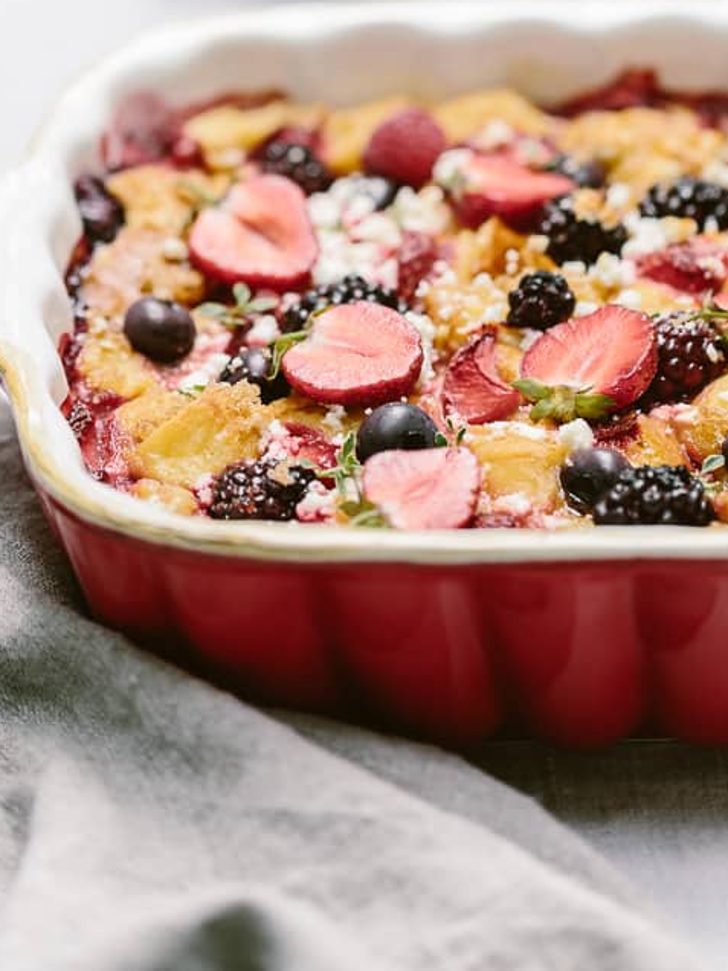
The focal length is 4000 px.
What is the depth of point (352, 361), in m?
0.89
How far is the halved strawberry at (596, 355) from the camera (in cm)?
88.1
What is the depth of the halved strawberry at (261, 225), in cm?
92.9
